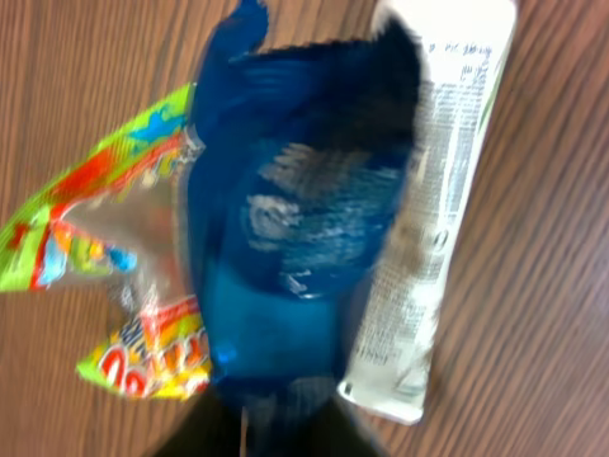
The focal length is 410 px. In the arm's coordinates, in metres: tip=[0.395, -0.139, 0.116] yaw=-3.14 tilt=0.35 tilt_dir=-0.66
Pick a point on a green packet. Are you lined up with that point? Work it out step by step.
Green packet: pixel (42, 254)
Where the gripper would land: (332, 245)
Error right in the image ≈ -0.129 m
Error up in the image ≈ -0.001 m
Image right, in the arm's axes = (cos(yaw), sin(yaw)) = (cos(-3.14), sin(-3.14)) = (-1.000, -0.002)
Image up, in the arm's axes = (-sin(yaw), cos(yaw)) = (0.002, -1.000)
Move = error right × image right + error up × image up = -0.129 × (-1.000, -0.002) + (-0.001) × (0.002, -1.000) = (0.129, 0.001) m
Target = tip + move = (0.395, -0.139) + (0.129, 0.001) = (0.524, -0.138) m
Length of the move = √(0.129² + 0.001²) = 0.129 m
Lined up (within 0.02 m)? 0.129 ≥ 0.02, so no
